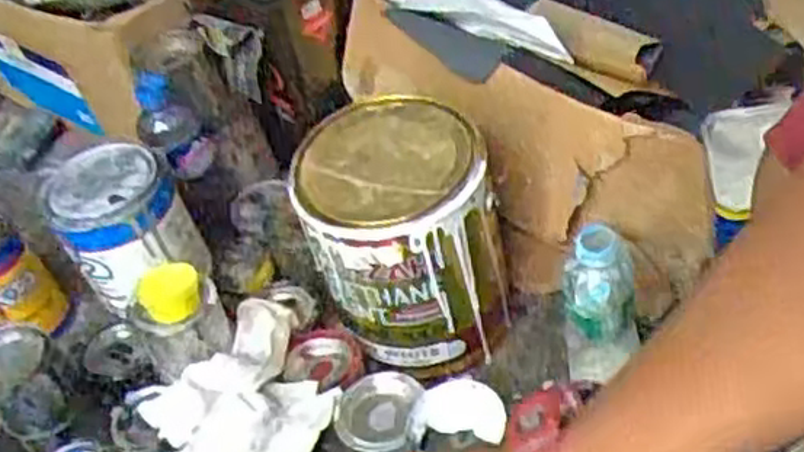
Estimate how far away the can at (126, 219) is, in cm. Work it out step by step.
Edge pixels: (54, 168), (126, 314)
Real size ≈ 14.2 cm
Size in pixels = sqrt((126 - 54)^2 + (314 - 168)^2) = 163 px
Focal length ≈ 970 px
Distance from the camera = focal length * real size / size in pixels = 970 * 14.2 / 163 = 84.5 cm
